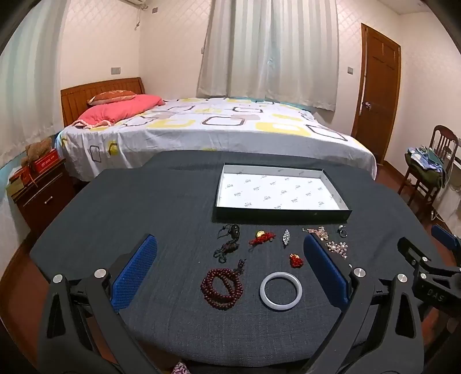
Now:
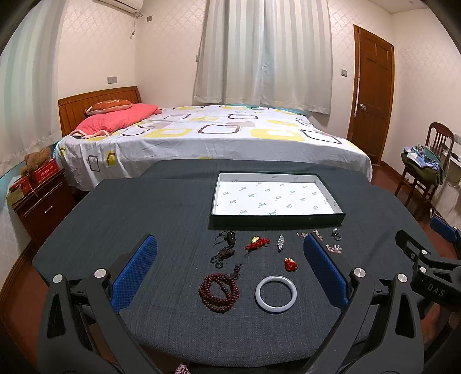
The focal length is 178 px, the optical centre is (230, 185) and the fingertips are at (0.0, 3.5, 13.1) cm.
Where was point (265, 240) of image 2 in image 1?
[270, 234]
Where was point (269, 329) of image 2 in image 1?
[273, 328]
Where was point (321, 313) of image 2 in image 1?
[326, 312]
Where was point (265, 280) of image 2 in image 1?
[270, 277]
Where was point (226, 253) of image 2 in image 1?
[230, 247]
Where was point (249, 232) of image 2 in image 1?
[253, 226]
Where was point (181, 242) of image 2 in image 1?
[183, 234]
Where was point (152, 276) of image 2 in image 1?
[154, 269]
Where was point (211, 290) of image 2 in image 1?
[214, 286]
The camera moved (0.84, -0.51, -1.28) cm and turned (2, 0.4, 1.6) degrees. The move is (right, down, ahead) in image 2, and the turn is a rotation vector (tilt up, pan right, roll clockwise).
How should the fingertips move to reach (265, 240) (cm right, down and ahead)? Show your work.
Match in image 1: (270, 234)
Lens distortion: small
Without the rotation = (270, 234) rotated by (-2, -0.4, -1.6) degrees = (271, 240)
Shift in x = 271 − 265 = 6 px, too small to triangulate
Estimated depth ≈ 34.7 cm
Right of the camera ≈ 7.0 cm
Down from the camera ≈ 11.2 cm
From the fingertips = (right, down, depth) − fingertips = (7.0, 11.2, 34.7) − (0.0, 3.5, 13.1) = (7.0, 7.7, 21.6) cm
Is that point where the fingertips would close? no
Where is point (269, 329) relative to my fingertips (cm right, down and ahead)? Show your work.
Match in image 1: (273, 328)
Lens distortion: too large to triangulate
Estimated depth ≈ 19.3 cm
Right of the camera ≈ 5.7 cm
Down from the camera ≈ 21.2 cm
From the fingertips = (right, down, depth) − fingertips = (5.7, 21.2, 19.3) − (0.0, 3.5, 13.1) = (5.7, 17.7, 6.2) cm
Is that point where the fingertips would close? no
